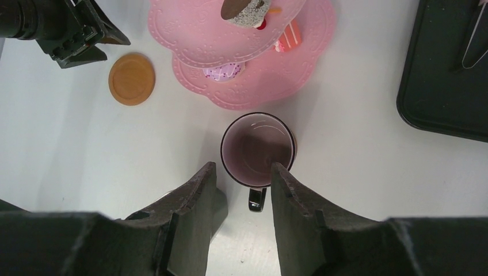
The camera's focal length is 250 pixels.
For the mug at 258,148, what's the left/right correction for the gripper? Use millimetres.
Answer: right 20mm
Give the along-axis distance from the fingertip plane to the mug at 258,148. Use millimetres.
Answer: about 144mm
